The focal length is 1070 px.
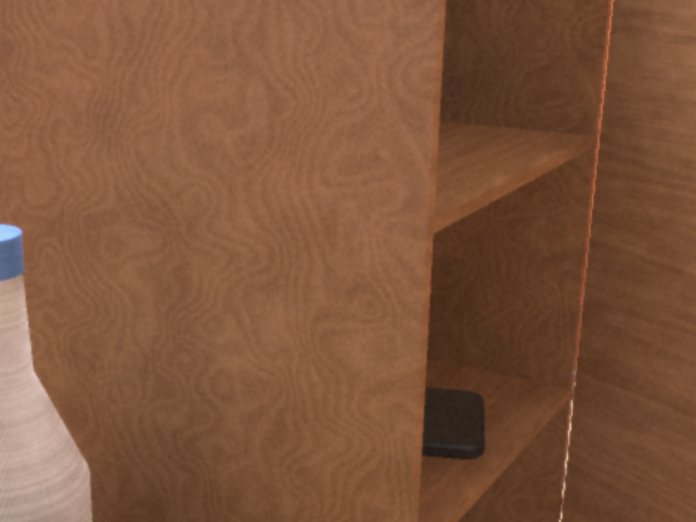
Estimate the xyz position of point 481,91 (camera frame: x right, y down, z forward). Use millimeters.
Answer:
(77, -98, 637)

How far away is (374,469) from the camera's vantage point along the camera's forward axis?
0.463 meters

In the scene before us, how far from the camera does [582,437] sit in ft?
2.161

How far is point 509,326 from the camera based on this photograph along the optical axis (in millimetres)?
665

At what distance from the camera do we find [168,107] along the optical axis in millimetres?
468

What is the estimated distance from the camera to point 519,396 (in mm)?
644

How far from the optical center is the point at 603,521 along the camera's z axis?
65.6cm

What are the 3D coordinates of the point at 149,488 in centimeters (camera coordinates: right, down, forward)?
(-10.0, 11.5, 53.2)

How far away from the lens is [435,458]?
563 mm

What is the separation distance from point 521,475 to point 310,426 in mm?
254

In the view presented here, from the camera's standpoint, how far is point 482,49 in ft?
2.068

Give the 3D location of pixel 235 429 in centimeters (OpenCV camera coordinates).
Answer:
(-5.2, 7.8, 49.5)

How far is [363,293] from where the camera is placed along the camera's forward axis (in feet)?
1.457
